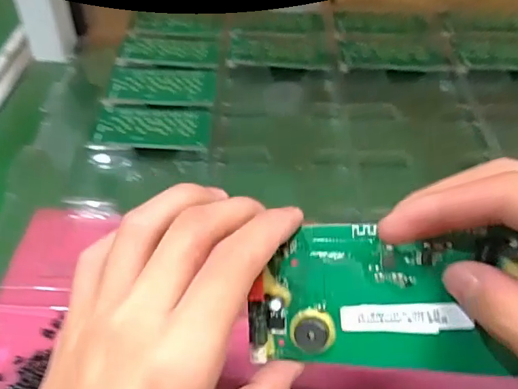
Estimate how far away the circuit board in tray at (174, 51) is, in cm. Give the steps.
Edges: (119, 48), (219, 55)
True size ≈ 11.0 cm
Apparent size = √((219 − 119)² + (55 − 48)²) = 100 px
Focal length ≈ 500 px
Depth = focal length × true size / apparent size = 500 × 11.0 / 100 = 55.0 cm
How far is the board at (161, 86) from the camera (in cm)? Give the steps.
Edges: (108, 84), (216, 89)
True size ≈ 11.0 cm
Apparent size = √((216 − 108)² + (89 − 84)²) = 108 px
Depth = focal length × true size / apparent size = 500 × 11.0 / 108 = 50.9 cm
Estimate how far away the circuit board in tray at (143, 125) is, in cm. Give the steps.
Edges: (94, 125), (210, 130)
True size ≈ 10.7 cm
Apparent size = √((210 − 94)² + (130 − 125)²) = 116 px
Depth = focal length × true size / apparent size = 500 × 10.7 / 116 = 46.1 cm
